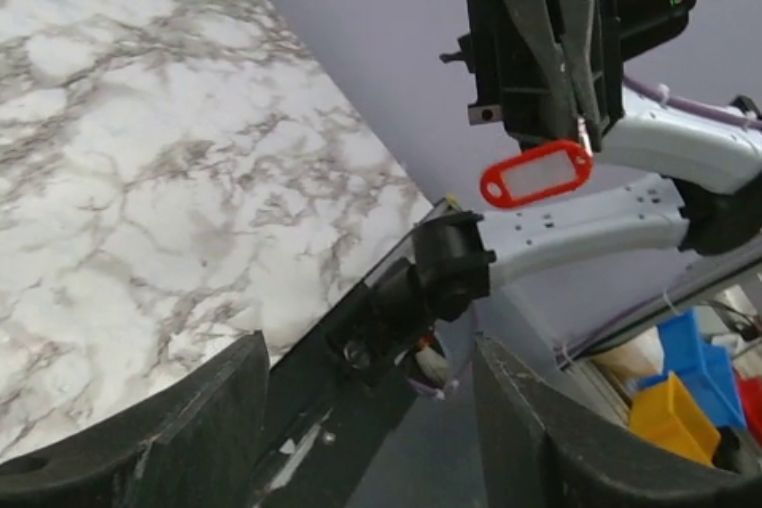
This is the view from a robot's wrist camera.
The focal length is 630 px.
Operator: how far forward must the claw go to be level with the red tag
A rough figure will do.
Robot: 11 cm
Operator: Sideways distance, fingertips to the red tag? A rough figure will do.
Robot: right 7 cm
